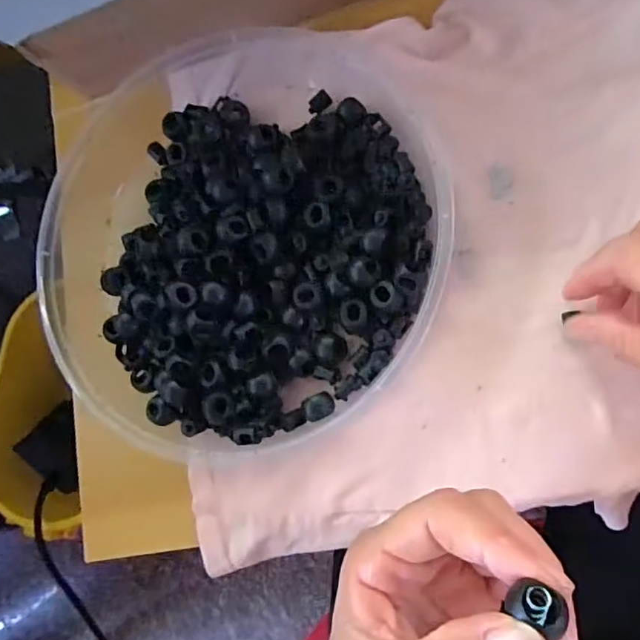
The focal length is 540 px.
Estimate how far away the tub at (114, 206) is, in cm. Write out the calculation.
Edges: (235, 34), (232, 457)
Physical size ≈ 24.6 cm
Apparent size = √((235 - 232)² + (457 - 34)²) = 423 px
Distance = focal length × physical size / apparent size = 540 × 24.6 / 423 = 31.4 cm
